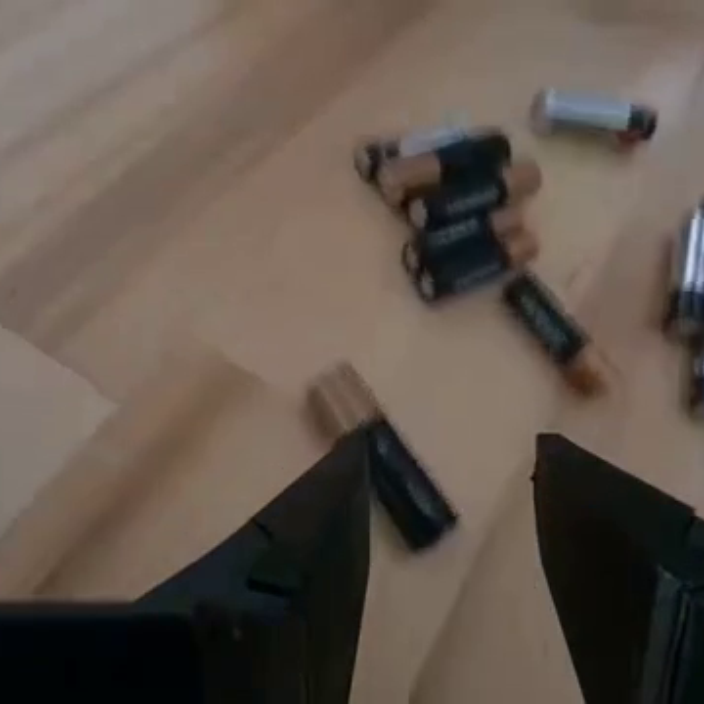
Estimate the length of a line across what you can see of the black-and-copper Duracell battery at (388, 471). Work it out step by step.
Real span ≈ 5.1 cm
Opposite edges: (322, 376), (437, 540)
Apparent span = √((437 - 322)² + (540 - 376)²) = 200 px
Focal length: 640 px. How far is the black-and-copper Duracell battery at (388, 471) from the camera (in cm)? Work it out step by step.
Depth = focal length · real span / apparent span = 640 · 5.1 / 200 = 16.3 cm
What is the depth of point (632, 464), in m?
0.184
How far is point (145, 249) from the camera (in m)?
0.173
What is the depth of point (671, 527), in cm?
7.1
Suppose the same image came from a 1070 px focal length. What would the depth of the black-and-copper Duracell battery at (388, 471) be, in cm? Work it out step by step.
Depth = focal length · real span / apparent span = 1070 · 5.1 / 200 = 27.3 cm
